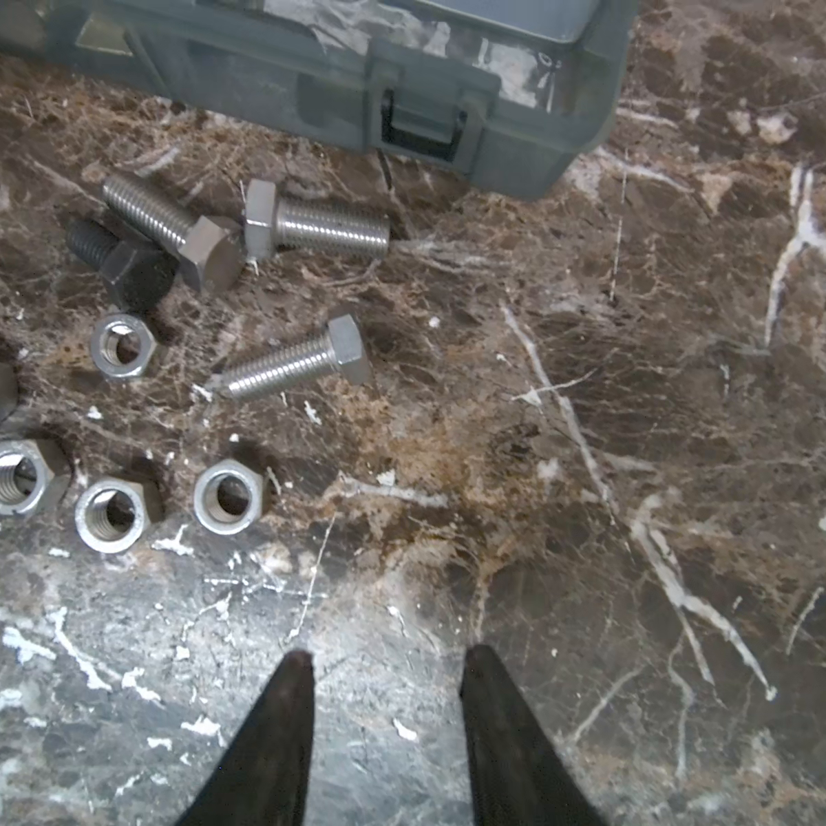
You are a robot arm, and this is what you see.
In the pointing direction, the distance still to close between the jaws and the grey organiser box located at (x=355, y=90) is 10.1 centimeters.
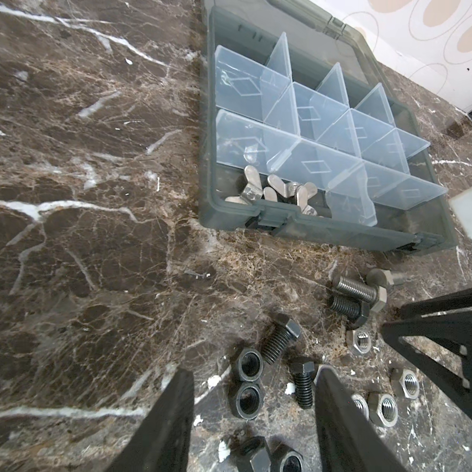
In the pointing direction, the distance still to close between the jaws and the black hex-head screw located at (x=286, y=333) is 8.7 centimeters.
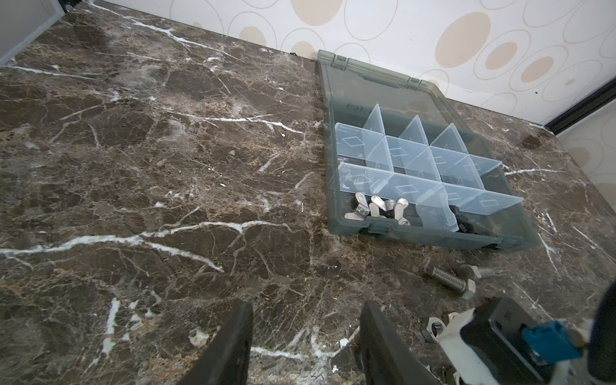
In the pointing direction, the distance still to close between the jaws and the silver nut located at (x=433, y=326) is 9.2 centimeters.
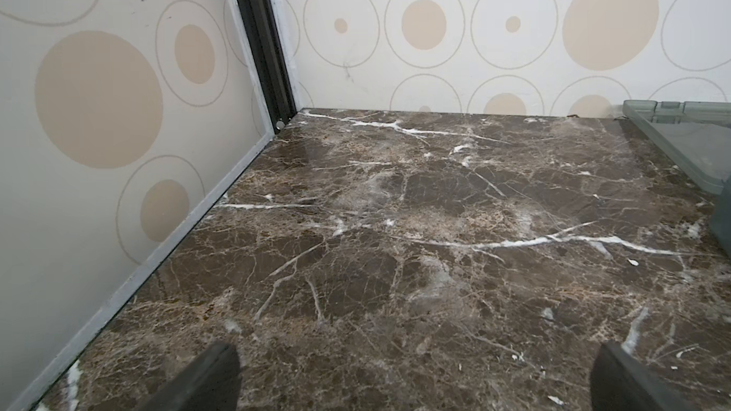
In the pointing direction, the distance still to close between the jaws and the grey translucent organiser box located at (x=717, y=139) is 29.1 centimeters.
